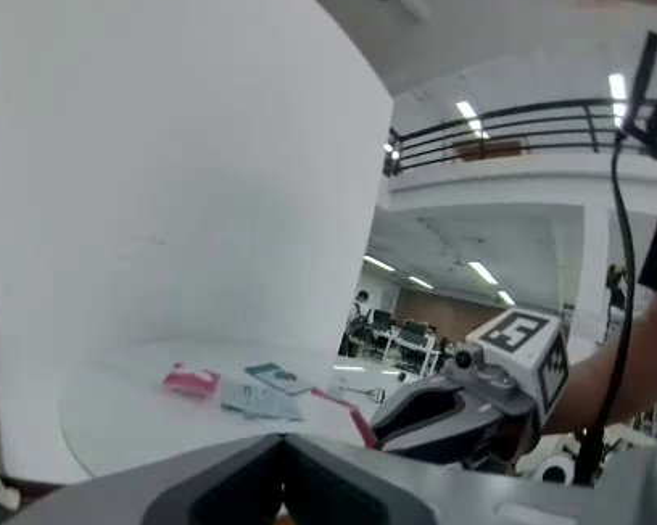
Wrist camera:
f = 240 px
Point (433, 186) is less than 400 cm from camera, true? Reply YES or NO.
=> YES.
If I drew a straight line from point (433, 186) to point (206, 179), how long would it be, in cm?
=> About 285.3 cm.
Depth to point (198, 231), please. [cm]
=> Estimated at 65.0 cm.
